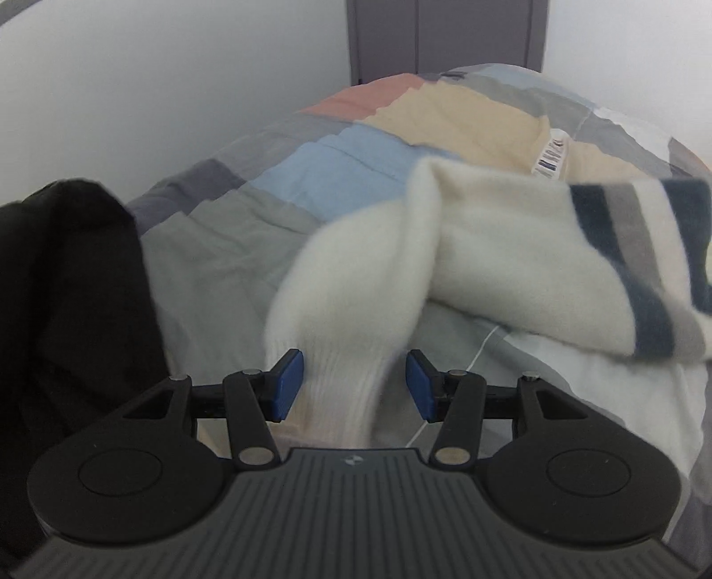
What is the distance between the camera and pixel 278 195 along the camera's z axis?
0.285 meters

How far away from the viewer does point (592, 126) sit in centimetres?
41.7

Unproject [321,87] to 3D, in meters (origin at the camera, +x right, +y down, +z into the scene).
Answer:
(-0.168, -0.941, 1.421)

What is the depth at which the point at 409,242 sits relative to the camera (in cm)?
17.4

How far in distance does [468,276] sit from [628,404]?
0.143m

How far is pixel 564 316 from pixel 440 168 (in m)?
0.130

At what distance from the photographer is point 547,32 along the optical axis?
79.1cm

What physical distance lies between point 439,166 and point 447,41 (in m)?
1.303

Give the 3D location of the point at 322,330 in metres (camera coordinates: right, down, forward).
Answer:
(-0.016, 0.024, 0.160)

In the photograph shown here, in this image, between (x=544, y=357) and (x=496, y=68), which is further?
(x=496, y=68)

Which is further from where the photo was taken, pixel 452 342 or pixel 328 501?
pixel 452 342

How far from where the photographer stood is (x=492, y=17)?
884 millimetres

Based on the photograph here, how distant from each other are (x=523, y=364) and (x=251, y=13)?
1457 mm

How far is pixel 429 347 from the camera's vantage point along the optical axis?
18.5cm

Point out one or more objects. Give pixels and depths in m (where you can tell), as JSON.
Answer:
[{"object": "patchwork quilt", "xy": [222, 249], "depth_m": 0.244}, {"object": "white label tag", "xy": [549, 157], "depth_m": 0.338}, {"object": "black garment", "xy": [67, 290]}]

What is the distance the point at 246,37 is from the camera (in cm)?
101.3

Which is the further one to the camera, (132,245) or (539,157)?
(539,157)

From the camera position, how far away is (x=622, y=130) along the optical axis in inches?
16.73
